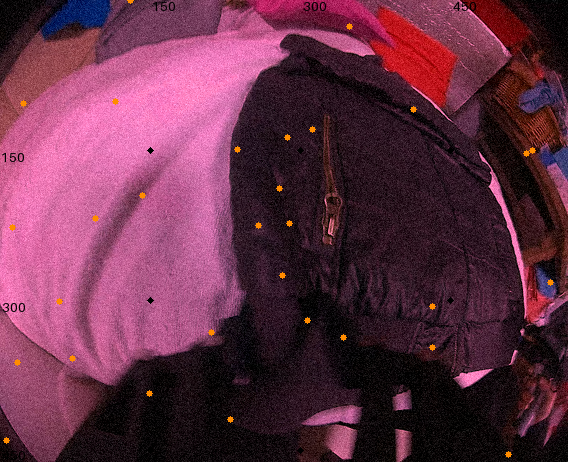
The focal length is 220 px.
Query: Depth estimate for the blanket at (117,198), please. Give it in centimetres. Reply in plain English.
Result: The blanket at (117,198) is at a depth of 13.8 centimeters.
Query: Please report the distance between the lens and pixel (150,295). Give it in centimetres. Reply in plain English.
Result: From the lens, pixel (150,295) is about 12.4 centimeters away.
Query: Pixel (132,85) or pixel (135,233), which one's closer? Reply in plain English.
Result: Weighing pixel (135,233) against pixel (132,85) for camera distance, the nearer is pixel (135,233).
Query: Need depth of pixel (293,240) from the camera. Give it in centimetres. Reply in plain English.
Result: The z-distance from the camera to pixel (293,240) is 12.2 centimeters.
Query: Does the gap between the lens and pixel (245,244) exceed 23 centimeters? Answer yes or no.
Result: no
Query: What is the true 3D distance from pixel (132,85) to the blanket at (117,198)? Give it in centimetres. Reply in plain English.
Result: Taking depth into account, pixel (132,85) and the blanket at (117,198) are 20.0 centimeters apart.
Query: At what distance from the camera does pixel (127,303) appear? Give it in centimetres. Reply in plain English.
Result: The camera sees pixel (127,303) at a depth of 11.6 centimeters.
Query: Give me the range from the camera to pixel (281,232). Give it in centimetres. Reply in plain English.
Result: The depth of pixel (281,232) is 11.9 centimeters.
